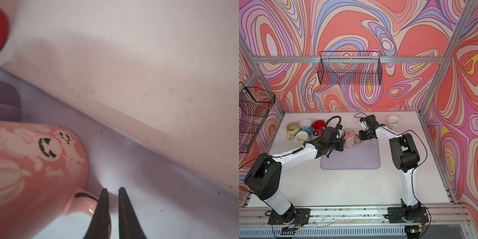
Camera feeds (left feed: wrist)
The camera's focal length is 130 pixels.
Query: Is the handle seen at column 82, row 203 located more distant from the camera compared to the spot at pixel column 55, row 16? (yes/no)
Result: no
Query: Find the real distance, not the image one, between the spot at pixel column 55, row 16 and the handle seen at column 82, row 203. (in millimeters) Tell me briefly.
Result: Estimated: 209 mm.
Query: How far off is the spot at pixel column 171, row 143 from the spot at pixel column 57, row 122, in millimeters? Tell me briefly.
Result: Straight line: 123 mm.
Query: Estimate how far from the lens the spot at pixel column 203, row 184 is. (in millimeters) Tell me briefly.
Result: Its depth is about 108 mm.
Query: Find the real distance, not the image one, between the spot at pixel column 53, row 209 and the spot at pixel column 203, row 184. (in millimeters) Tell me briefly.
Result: The distance is about 112 mm.
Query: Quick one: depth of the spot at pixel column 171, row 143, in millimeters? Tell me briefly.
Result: That's 118 mm.
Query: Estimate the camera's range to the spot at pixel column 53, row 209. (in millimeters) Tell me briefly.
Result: Depth: 88 mm.
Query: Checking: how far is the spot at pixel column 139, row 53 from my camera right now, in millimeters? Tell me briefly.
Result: Maybe 132 mm.
